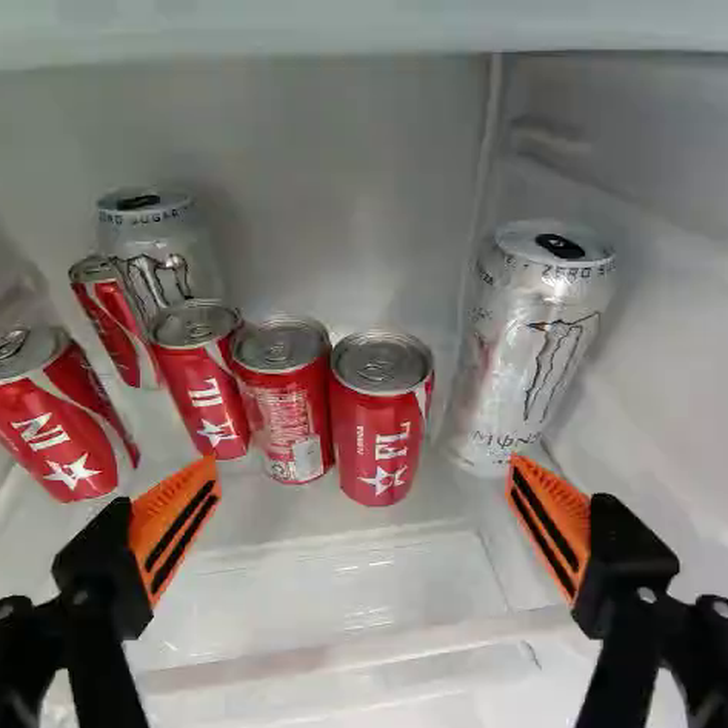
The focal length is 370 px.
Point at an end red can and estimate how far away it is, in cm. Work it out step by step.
Position in the image: (380, 425)
Opposite edges: (331, 418), (427, 418)
Apparent span = 427 - 331 = 96 px
True span ≈ 5.3 cm
Depth = focal length · true span / apparent span = 370 · 5.3 / 96 = 20.4 cm
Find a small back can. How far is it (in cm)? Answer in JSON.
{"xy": [116, 319], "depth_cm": 27.6}
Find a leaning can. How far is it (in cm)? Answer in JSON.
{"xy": [43, 413], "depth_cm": 19.5}
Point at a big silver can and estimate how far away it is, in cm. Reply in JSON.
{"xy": [530, 347], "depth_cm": 18.2}
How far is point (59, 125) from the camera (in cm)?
24.5
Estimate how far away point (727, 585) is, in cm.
15.3
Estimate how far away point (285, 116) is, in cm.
26.5
